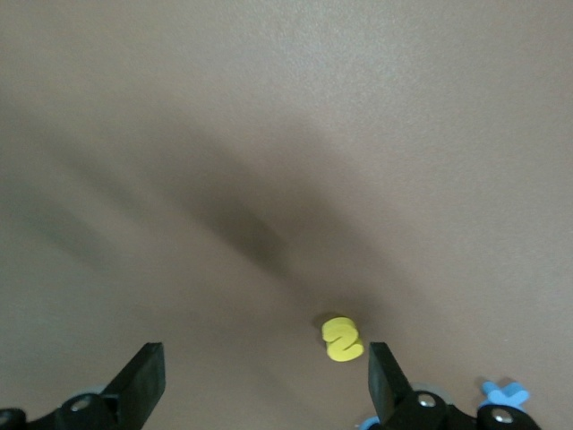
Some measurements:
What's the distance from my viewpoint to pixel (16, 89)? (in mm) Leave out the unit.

161

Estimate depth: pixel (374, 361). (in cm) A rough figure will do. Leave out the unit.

14

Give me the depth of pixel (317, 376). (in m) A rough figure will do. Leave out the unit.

0.21

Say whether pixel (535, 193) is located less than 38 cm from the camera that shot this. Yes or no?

Yes.

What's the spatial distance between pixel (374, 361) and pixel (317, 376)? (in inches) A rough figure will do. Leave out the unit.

3

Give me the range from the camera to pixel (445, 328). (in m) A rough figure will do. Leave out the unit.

0.20

